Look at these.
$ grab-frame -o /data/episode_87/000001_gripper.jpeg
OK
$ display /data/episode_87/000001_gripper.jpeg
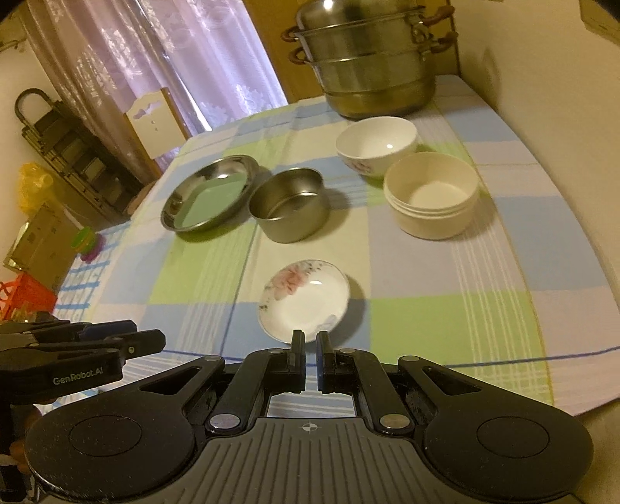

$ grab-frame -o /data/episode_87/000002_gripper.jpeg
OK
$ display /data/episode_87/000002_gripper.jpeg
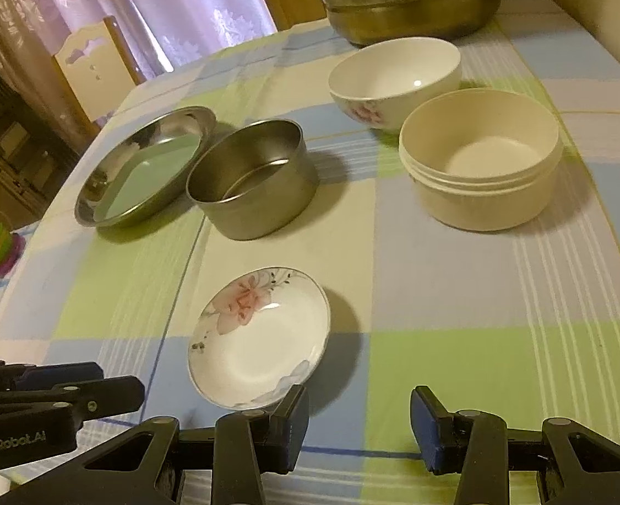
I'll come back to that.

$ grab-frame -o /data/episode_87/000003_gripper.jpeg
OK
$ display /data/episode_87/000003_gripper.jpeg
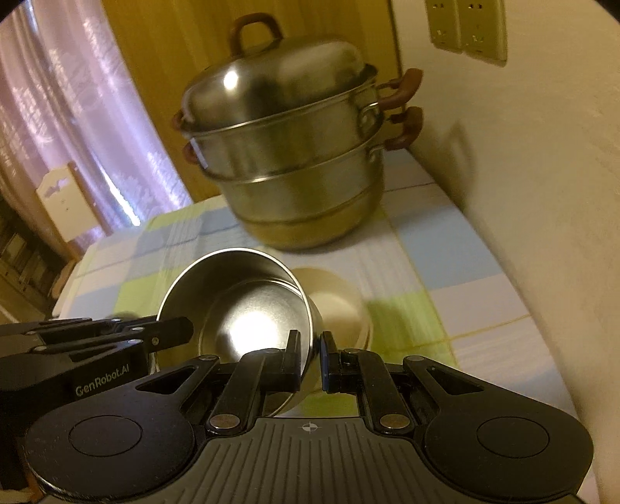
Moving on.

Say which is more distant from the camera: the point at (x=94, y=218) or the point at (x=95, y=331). The point at (x=94, y=218).
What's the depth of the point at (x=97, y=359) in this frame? ~95 mm.
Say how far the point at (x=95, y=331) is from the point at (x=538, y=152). ~413 mm.
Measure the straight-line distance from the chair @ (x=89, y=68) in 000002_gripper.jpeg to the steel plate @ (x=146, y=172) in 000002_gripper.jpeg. ~1306 mm.
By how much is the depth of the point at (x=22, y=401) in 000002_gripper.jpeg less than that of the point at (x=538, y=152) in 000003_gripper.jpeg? 83 mm.
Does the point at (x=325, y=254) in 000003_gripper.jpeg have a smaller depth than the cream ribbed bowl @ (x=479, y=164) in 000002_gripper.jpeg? No.
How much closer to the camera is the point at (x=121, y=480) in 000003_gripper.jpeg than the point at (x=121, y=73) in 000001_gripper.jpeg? 1287 mm.
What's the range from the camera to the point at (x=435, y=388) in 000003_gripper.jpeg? ~68 mm.
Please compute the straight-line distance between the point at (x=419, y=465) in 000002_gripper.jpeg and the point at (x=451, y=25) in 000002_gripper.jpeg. ~492 mm.
